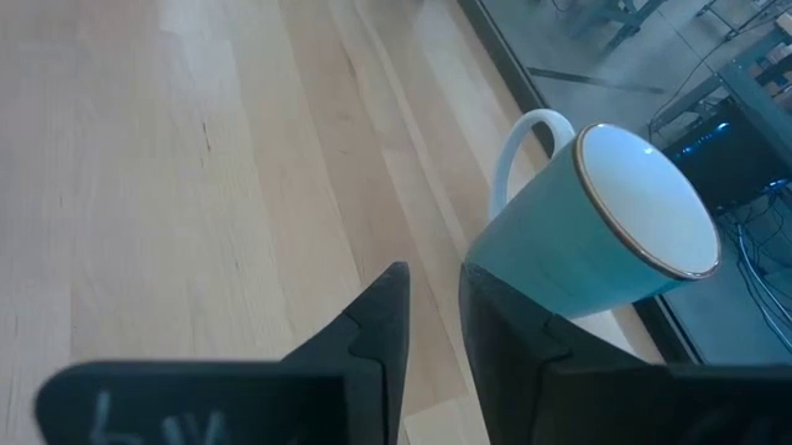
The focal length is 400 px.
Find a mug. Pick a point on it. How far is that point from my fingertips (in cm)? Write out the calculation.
Where the fingertips would meet: at (433, 289), depth ≈ 10.9 cm
Mug: at (600, 236), depth ≈ 19.1 cm
Forward = object depth − fingertip depth = 19.1 − 10.9 = 8.2 cm
Right of the fingertips ≈ 8.8 cm
Down from the fingertips ≈ -1.1 cm
Straight-line distance = √(forward² + right² + down²) = √(8.2² + 8.8² + (-1.1)²) = 12.1 cm
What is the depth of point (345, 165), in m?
0.29
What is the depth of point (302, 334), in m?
0.22
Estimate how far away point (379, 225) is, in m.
0.28
